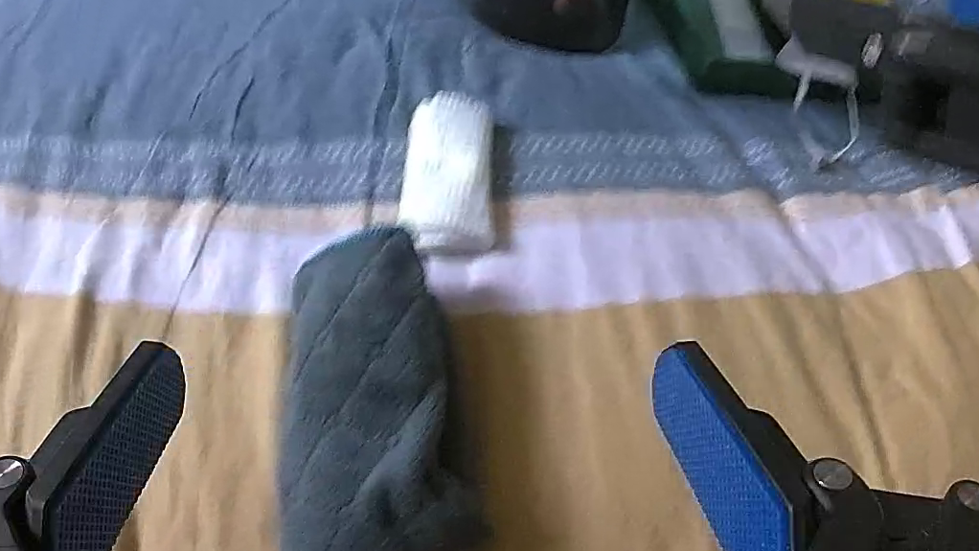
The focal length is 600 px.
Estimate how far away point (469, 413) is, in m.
0.24
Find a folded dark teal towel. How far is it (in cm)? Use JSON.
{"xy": [370, 419], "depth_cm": 20.7}
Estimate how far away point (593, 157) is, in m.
0.34
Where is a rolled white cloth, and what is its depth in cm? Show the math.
Pixel: (447, 170)
Opposite edges: (402, 175), (493, 173)
Span in pixels = √((493 − 402)² + (175 − 173)²) = 91 px
Actual span ≈ 4.8 cm
Depth = focal length × actual span / span in pixels = 600 × 4.8 / 91 = 31.6 cm
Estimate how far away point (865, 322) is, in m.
0.26
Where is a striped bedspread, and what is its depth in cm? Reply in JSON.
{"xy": [121, 37], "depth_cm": 43.2}
